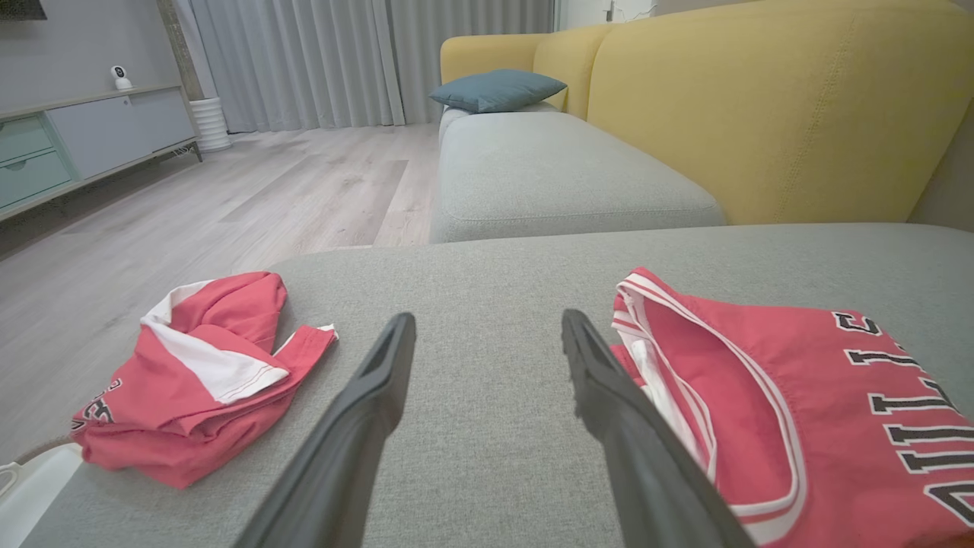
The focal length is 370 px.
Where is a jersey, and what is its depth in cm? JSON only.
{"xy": [198, 394], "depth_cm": 24.2}
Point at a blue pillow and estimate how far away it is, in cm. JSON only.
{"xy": [502, 90], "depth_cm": 161.1}
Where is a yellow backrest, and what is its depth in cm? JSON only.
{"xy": [793, 97], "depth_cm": 58.3}
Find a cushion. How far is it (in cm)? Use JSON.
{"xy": [491, 480], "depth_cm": 21.9}
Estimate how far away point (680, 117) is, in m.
0.889
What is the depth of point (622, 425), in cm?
7.1
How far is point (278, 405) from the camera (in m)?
0.257
